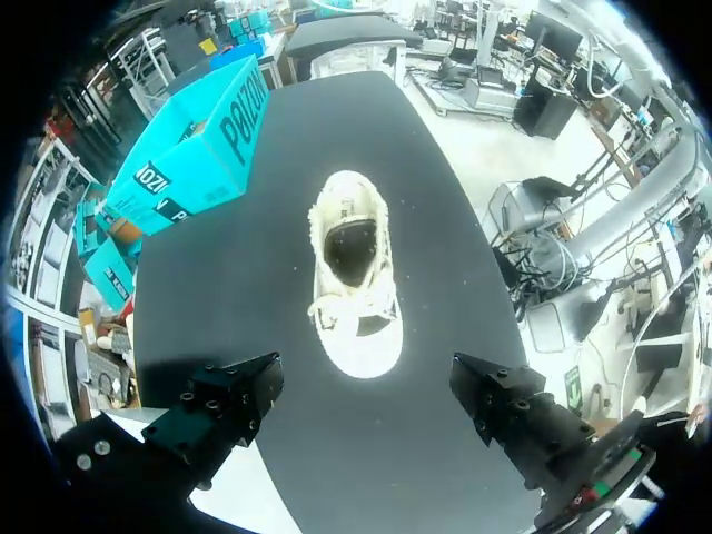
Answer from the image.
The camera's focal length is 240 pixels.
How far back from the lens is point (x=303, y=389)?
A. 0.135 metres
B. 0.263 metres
B.
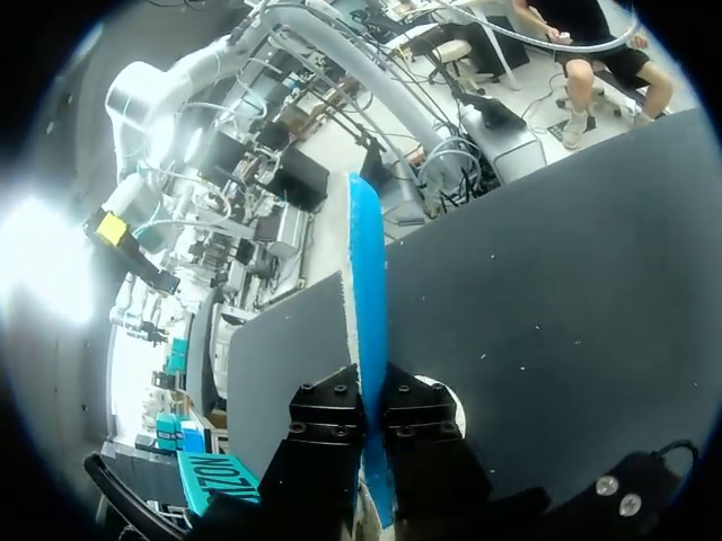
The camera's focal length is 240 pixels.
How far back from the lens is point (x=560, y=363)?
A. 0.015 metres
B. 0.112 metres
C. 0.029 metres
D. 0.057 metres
B.
